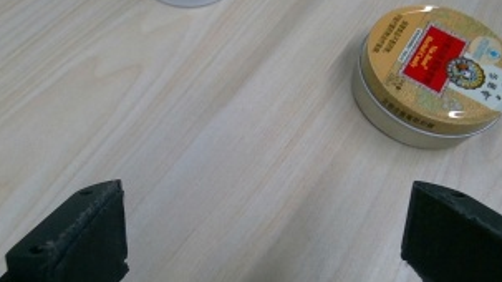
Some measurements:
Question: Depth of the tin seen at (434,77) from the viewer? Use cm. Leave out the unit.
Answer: 16.0

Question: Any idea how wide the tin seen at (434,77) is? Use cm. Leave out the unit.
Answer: 6.6

